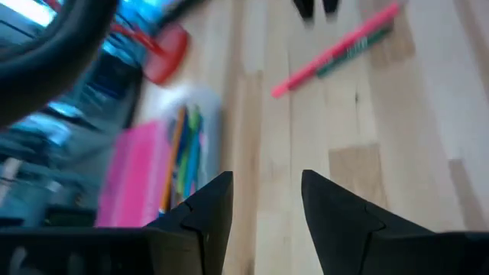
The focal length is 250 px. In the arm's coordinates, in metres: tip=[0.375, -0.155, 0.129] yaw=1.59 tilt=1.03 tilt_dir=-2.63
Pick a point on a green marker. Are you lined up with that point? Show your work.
Green marker: at (364, 44)
Going straight down, the gripper lands at: (361, 227)
Offset right in the image ≈ 0.044 m
Offset up in the image ≈ 0.178 m
Image right, in the arm's axes = (cos(yaw), sin(yaw)) = (cos(1.59), sin(1.59)) = (-0.019, 1.000)
Image up, in the arm's axes = (-sin(yaw), cos(yaw)) = (-1.000, -0.019)
Move = offset right × image right + offset up × image up = 0.044 × (-0.019, 1.000) + 0.178 × (-1.000, -0.019) = (-0.179, 0.041) m
Target = tip + move = (0.375, -0.155) + (-0.179, 0.041) = (0.196, -0.114) m
Length of the move = √((-0.179)² + 0.041²) = 0.184 m
Lined up (within 0.02 m)? 0.184 ≥ 0.02, so no
